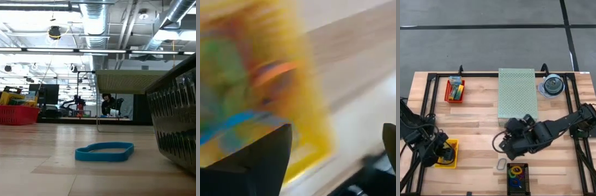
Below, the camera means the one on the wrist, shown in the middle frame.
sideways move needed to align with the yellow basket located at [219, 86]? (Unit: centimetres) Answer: My estimate is 9.7 cm to the left.
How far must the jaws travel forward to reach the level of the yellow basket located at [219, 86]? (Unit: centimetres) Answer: Estimated 4.4 cm.
